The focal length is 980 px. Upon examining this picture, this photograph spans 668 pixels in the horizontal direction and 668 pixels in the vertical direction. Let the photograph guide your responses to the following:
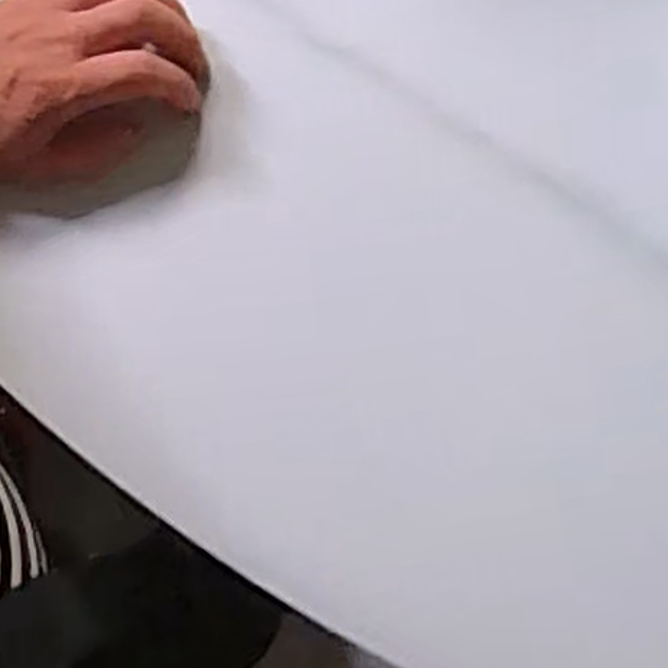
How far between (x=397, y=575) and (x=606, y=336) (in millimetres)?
143

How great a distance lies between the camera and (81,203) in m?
0.463

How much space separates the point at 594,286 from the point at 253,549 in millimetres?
195

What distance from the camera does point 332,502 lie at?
0.458 metres

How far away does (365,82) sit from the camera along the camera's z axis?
1.527 ft

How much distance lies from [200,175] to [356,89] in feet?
0.282

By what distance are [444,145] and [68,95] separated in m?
0.175

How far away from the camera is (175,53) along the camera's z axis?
43.1cm

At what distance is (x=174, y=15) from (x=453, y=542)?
0.267 metres

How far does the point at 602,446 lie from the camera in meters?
0.460

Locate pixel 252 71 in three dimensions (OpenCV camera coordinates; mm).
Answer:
(-40, -128, 466)

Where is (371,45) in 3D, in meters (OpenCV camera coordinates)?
(0.018, -0.142, 0.465)

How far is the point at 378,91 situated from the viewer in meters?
0.466

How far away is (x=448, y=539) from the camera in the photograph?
0.454 meters

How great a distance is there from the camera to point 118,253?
0.462 m

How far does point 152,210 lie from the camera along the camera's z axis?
0.464 m

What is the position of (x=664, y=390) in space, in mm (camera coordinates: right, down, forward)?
(153, 24, 458)

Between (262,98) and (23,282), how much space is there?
139 millimetres
